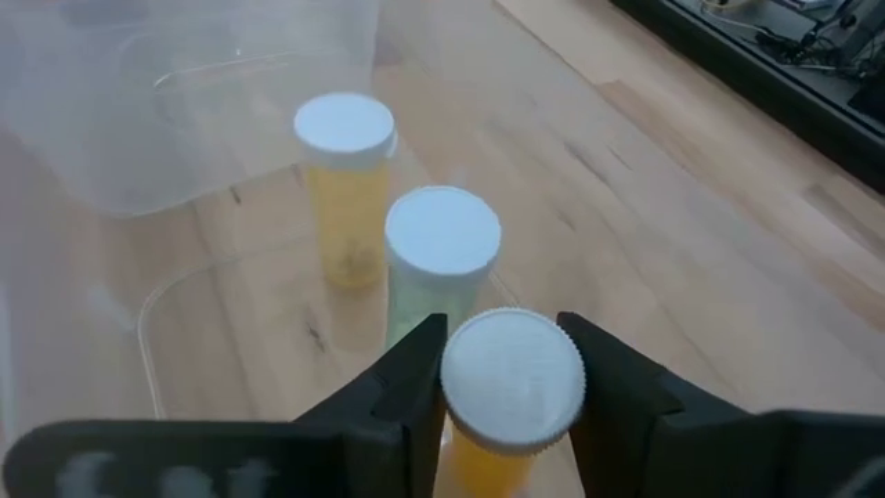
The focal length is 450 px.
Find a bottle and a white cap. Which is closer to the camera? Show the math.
Bottle: at (346, 130), depth ≈ 12.4 cm
White cap: at (512, 374), depth ≈ 8.3 cm
Compare the depths: 8.3 < 12.4
Answer: white cap
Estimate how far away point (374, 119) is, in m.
0.128
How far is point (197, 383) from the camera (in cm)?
14.4
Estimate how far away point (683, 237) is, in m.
0.214
